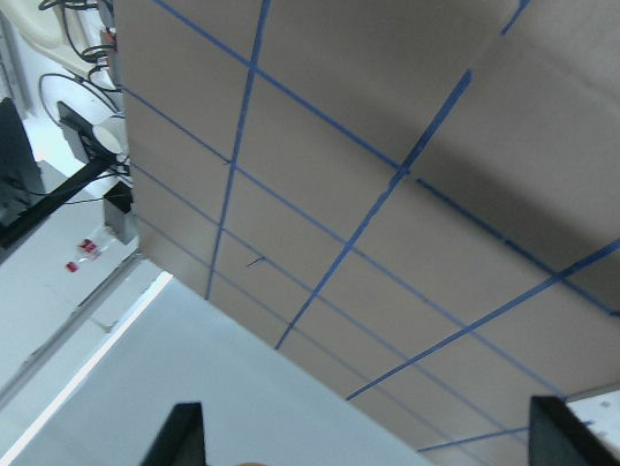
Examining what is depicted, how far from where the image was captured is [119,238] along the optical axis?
157.6cm

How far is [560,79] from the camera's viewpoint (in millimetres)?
483

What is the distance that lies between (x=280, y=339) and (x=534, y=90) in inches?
41.43

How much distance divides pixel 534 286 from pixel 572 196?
0.182 m

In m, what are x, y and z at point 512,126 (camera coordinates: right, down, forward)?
(0.210, -0.111, 0.550)

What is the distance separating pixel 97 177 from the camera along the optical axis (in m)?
1.237

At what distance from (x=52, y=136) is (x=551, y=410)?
1.571 m

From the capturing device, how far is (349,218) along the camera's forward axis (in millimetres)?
839

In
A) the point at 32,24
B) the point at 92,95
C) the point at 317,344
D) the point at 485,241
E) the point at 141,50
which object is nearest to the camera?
the point at 485,241

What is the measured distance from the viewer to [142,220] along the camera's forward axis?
4.445 ft

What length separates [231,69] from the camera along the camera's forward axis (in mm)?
735

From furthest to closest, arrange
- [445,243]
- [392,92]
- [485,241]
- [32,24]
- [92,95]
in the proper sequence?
[92,95] → [32,24] → [445,243] → [485,241] → [392,92]

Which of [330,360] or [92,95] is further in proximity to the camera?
[330,360]

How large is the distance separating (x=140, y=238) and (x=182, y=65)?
773 mm

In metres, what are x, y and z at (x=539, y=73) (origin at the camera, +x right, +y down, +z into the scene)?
(0.214, -0.149, 0.491)

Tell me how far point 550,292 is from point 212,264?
82.0 cm

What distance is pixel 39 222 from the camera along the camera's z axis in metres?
1.272

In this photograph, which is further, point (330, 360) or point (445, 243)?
point (330, 360)

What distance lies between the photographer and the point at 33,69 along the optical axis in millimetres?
1239

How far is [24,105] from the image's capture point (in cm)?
142.5

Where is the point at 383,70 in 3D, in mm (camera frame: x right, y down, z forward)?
(82, -181, 591)

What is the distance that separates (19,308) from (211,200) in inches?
72.16
